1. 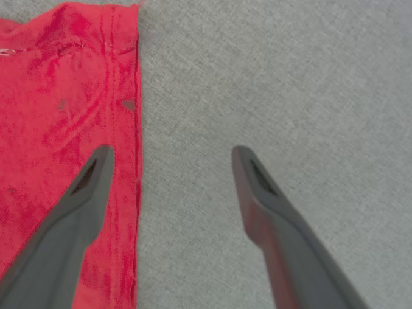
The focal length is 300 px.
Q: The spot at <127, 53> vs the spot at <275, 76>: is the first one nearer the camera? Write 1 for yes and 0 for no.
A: 1
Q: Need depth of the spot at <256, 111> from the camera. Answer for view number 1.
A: roughly 7.7 inches
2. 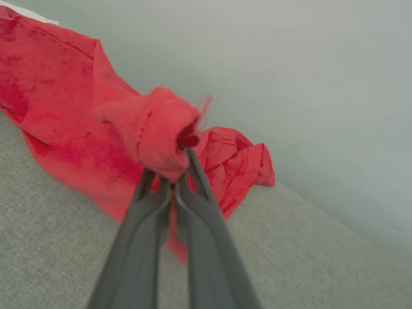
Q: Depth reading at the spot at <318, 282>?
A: roughly 10.0 inches
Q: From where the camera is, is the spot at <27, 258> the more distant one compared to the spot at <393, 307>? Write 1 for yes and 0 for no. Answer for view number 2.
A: 0
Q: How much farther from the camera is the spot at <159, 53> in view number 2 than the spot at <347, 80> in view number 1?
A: 8.1 inches
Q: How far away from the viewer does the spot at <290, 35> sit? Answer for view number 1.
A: roughly 7.6 inches
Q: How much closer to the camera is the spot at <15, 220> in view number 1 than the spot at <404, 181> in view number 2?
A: 8.3 inches
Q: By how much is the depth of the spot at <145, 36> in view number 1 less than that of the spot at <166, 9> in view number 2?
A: 7.9 inches
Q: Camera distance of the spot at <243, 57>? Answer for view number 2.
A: roughly 14.4 inches
